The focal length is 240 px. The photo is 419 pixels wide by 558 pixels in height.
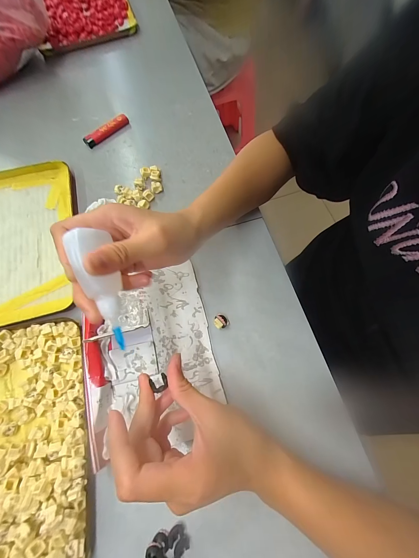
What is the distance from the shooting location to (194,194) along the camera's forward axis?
0.359 m

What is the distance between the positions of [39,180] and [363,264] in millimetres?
540

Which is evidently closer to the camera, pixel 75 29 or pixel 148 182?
pixel 148 182

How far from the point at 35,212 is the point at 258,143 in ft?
1.050

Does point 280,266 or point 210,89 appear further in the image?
point 210,89

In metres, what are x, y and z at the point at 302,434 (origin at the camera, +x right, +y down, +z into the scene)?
(0.095, 0.158, 0.247)

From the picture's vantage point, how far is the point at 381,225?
25.8cm

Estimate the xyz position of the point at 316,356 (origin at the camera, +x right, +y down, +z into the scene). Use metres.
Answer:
(0.120, 0.087, 0.273)

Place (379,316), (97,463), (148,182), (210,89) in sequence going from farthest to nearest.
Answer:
(210,89), (379,316), (148,182), (97,463)

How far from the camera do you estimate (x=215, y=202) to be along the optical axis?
0.813 feet

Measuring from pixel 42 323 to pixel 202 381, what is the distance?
198mm

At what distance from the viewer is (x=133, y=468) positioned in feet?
0.459

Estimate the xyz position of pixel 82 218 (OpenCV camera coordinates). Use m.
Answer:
(-0.096, -0.045, 0.184)

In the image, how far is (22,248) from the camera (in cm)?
32.9

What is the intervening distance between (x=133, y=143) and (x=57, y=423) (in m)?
0.390

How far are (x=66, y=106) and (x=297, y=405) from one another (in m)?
0.583

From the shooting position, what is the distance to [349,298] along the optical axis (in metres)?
0.441

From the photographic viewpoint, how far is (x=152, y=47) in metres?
0.550

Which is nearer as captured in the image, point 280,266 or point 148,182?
point 280,266

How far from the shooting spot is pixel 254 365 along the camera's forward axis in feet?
0.899

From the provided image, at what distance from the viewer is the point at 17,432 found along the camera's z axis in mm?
252

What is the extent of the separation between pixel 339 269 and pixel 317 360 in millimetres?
226

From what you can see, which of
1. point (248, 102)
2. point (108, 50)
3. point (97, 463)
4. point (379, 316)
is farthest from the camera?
point (248, 102)
